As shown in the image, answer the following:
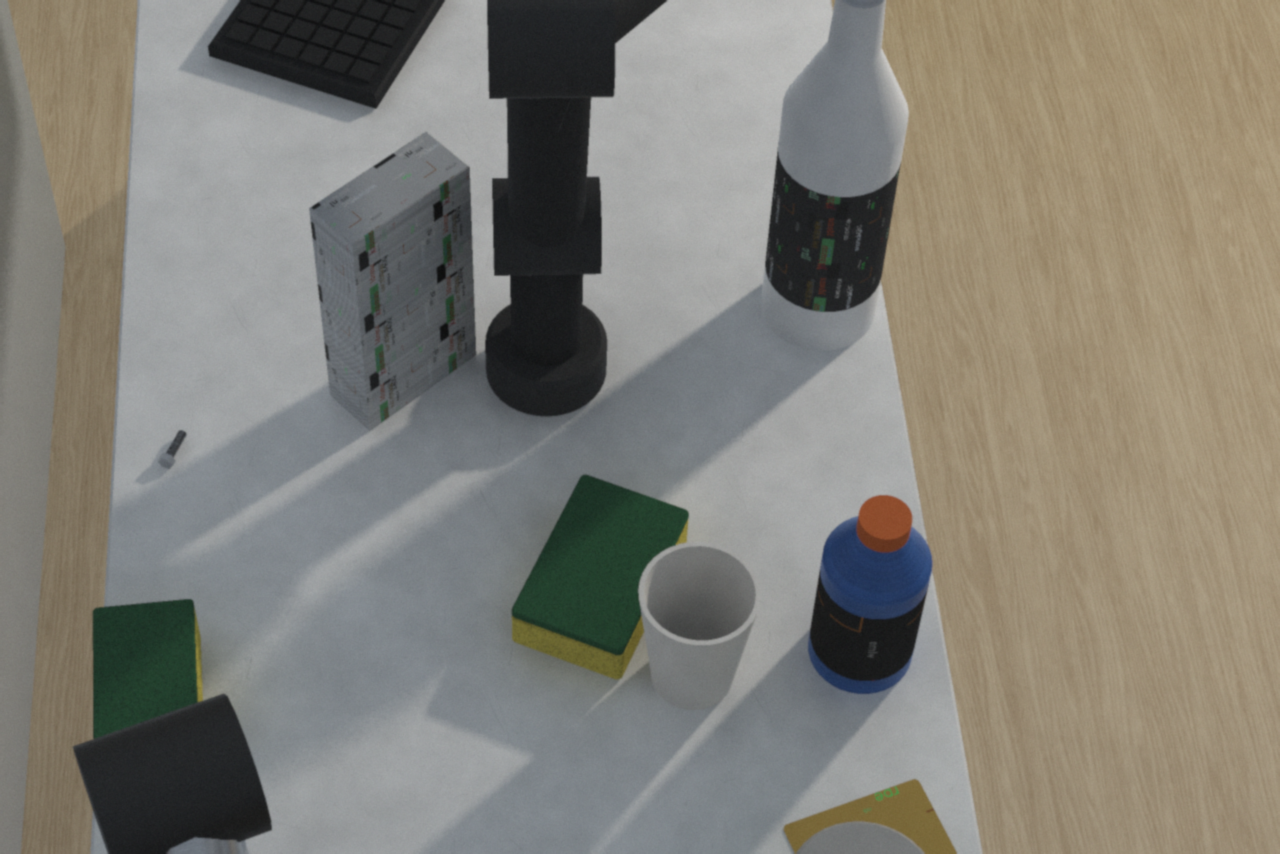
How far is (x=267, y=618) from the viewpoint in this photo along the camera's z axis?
1.498 metres

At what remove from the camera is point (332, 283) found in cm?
149.1

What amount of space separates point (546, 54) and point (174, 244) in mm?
492

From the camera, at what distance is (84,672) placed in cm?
250.8

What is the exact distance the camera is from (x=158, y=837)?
1.125 m

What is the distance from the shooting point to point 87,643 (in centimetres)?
252.8

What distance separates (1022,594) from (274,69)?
1148 millimetres

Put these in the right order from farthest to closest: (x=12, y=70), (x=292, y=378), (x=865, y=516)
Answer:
(x=12, y=70) > (x=292, y=378) > (x=865, y=516)

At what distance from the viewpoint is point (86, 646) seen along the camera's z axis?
252.6 cm

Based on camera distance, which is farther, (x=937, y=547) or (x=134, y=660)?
(x=937, y=547)

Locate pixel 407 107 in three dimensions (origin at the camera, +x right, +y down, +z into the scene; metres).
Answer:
(-0.162, -0.223, 1.750)

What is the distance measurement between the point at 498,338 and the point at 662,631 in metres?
0.275

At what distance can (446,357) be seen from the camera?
159.5 centimetres

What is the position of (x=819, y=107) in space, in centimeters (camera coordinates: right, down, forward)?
(10.6, -18.8, 147.4)

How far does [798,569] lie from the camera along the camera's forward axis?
1.530 meters

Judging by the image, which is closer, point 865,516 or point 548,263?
point 865,516

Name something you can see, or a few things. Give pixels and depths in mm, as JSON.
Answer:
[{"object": "sponge", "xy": [595, 576], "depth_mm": 1482}, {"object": "box", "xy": [396, 279], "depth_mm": 1494}]

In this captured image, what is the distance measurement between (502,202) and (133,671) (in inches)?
13.57
